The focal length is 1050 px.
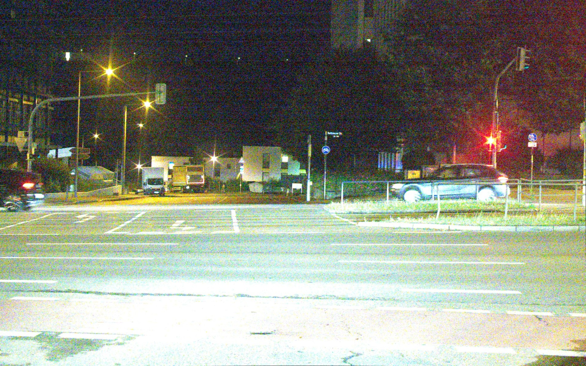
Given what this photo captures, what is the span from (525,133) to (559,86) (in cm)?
426

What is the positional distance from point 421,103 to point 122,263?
36.2 meters

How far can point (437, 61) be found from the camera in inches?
2054

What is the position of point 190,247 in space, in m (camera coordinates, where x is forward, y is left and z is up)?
(19.86, 1.91, -1.28)

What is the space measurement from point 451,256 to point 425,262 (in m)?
1.25

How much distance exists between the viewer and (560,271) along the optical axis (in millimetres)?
16035

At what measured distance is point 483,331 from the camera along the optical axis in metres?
10.3

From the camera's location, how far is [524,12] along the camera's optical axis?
56004 mm

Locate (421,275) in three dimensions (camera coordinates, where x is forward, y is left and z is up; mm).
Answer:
(15334, -1913, -1406)

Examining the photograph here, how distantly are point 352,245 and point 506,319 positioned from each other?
9.13 m

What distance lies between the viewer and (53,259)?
1719 cm

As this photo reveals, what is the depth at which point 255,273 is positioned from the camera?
15.3 meters

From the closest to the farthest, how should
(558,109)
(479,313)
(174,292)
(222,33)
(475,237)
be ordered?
(479,313)
(174,292)
(475,237)
(222,33)
(558,109)

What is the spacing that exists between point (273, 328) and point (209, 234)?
1335 cm

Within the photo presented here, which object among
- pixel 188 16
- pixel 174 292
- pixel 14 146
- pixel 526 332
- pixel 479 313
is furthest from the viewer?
pixel 14 146

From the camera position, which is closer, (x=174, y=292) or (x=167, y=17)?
(x=174, y=292)

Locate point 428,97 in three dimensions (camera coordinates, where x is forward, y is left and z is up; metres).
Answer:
(51.74, -6.83, 4.04)

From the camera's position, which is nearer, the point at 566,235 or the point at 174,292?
the point at 174,292

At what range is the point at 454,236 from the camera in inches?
869

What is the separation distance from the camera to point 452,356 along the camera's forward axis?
8963mm

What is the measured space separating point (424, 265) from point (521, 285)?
2439 mm

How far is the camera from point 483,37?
55279 millimetres

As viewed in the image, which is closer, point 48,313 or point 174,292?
point 48,313
